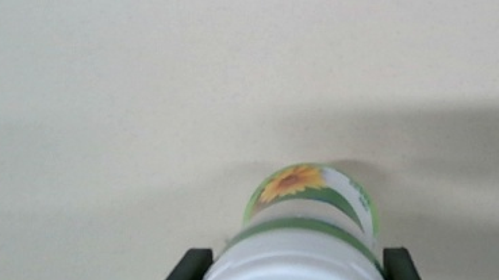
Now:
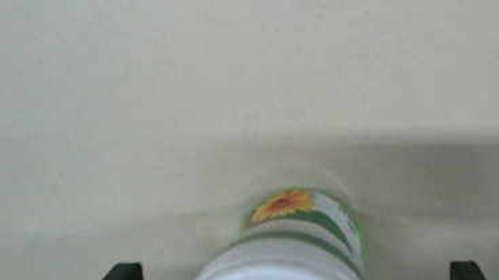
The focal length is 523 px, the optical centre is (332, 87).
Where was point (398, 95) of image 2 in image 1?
[429, 24]
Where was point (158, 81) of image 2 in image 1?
[209, 22]
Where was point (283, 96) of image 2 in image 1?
[322, 30]
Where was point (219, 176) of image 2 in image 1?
[268, 105]
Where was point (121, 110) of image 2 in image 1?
[177, 49]
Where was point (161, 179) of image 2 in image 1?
[216, 110]
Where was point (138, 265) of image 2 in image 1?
on the gripper
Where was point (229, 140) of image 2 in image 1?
[275, 72]
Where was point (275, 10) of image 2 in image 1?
out of view
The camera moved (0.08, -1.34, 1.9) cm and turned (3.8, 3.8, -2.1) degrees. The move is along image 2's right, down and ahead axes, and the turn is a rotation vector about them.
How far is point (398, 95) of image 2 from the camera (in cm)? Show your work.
Same point in image 1: (429, 24)
Lens distortion: small
Without the rotation = (429, 24) rotated by (-3.8, -3.8, 2.1) degrees = (395, 62)
Disparity in y = 62 - 95 = -33 px
Pixels from centre = 62 - 87 = -25 px
Depth = (focal length * move down - pixels from centre * move ahead) / disparity = (523 * (-1.34) - (-25) * 1.9) / (-33) = (-700.82 - (-47.5)) / (-33) = -653.32 / (-33) = 19.8 cm
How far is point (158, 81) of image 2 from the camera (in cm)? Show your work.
Same point in image 1: (209, 22)
Lens distortion: small
Without the rotation = (209, 22) rotated by (-3.8, -3.8, 2.1) degrees = (175, 51)
Disparity in y = 51 - 81 = -30 px
Pixels from centre = 51 - 87 = -36 px
Depth = (focal length * move down - pixels from centre * move ahead) / disparity = (523 * (-1.34) - (-36) * 1.9) / (-30) = (-700.82 - (-68.4)) / (-30) = -632.42 / (-30) = 21.1 cm
